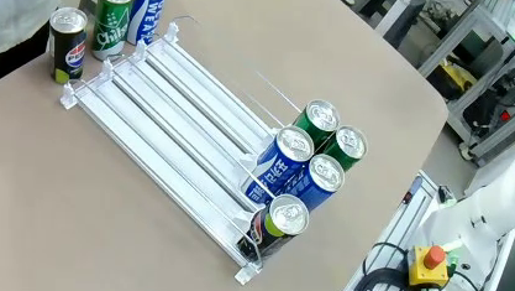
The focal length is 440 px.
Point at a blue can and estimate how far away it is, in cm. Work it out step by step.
Position in the image: (319, 180)
Edges: (303, 168), (329, 196)
Size in pixels = sqrt((329 - 303)^2 + (196 - 168)^2) = 38 px
True size ≈ 4.8 cm
Depth = focal length * true size / size in pixels = 440 * 4.8 / 38 = 55.6 cm
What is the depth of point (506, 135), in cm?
204.4
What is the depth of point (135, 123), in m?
0.658
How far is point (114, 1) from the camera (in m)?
0.578
